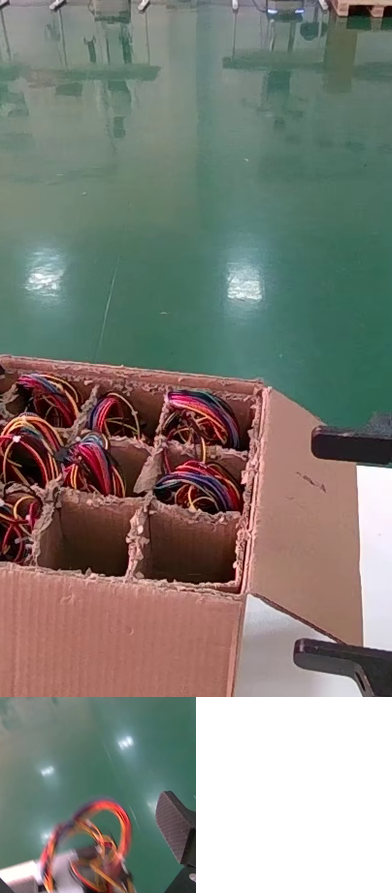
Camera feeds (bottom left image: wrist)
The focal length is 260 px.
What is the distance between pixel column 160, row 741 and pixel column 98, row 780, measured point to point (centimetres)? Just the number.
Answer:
57.2
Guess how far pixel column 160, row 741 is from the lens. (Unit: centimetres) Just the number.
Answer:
207.6
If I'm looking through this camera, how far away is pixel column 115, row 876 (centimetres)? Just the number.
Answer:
34.0
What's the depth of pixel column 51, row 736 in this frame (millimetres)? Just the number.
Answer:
2700
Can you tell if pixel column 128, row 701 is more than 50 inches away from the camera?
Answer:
yes
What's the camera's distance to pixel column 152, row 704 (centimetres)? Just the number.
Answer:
245.6
